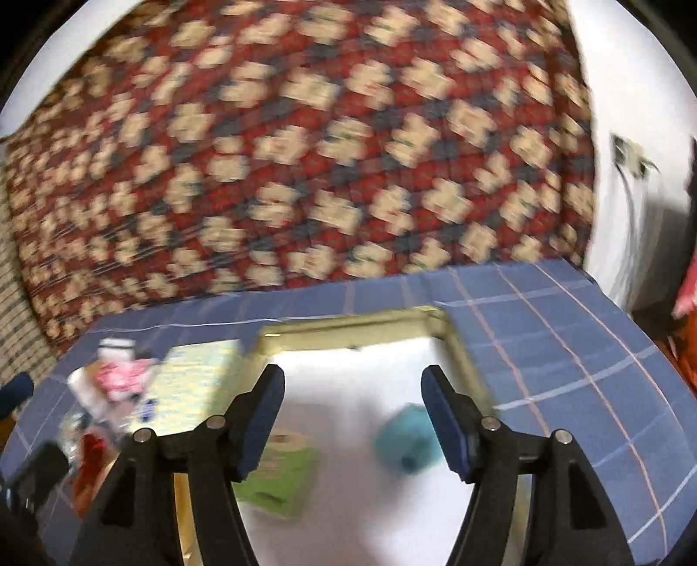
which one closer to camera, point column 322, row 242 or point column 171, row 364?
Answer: point column 171, row 364
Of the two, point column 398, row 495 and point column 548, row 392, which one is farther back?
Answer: point column 548, row 392
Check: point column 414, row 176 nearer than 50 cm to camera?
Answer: yes
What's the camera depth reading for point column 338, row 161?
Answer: 36.6 cm
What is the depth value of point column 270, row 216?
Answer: 40.4 cm
